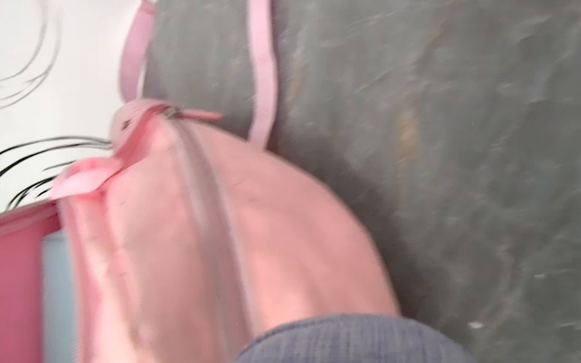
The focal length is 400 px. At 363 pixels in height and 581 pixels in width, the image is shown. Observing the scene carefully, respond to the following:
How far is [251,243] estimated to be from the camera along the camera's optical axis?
176 mm

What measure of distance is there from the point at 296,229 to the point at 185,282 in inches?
1.99

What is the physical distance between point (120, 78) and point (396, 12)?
1.485ft

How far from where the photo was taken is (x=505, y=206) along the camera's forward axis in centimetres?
15.4

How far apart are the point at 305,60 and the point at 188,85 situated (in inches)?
7.37

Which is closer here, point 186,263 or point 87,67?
point 186,263

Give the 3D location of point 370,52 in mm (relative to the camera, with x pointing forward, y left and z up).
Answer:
(216, -44, 64)

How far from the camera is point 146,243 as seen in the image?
180 millimetres

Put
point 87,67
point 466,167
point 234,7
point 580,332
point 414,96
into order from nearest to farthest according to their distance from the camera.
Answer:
point 580,332, point 466,167, point 414,96, point 234,7, point 87,67

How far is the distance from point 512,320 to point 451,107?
0.091m

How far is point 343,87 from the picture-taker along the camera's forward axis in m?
0.234

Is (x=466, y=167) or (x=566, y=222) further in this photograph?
(x=466, y=167)

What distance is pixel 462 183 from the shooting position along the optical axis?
17.0cm

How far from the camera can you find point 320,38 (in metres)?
0.250

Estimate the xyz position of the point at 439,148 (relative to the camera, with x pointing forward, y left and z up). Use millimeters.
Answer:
(180, -71, 14)

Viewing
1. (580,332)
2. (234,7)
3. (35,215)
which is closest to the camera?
(580,332)

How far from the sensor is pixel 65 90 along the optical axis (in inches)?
21.63

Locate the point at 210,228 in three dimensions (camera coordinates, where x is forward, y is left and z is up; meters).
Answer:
(0.178, 0.033, -0.020)

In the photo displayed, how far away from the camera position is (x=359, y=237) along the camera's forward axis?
18.6cm

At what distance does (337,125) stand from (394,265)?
0.086 meters

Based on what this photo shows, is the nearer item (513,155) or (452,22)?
(513,155)

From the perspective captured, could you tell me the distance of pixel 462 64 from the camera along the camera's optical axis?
17.0cm

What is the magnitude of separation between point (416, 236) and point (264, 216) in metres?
0.076
